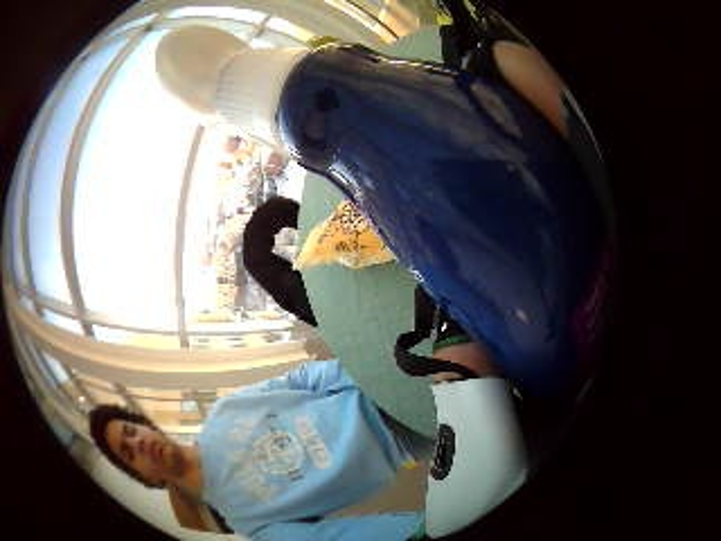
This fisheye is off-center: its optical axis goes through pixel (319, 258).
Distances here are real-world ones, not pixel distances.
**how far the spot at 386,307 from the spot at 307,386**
0.373 m

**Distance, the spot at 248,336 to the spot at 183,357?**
0.780 m

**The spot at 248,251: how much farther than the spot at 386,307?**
0.523 m

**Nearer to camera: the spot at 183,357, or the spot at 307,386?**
the spot at 307,386

